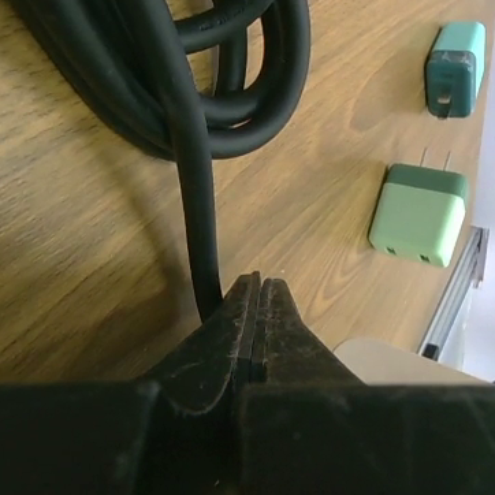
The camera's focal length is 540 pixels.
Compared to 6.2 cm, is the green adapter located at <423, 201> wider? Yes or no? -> No
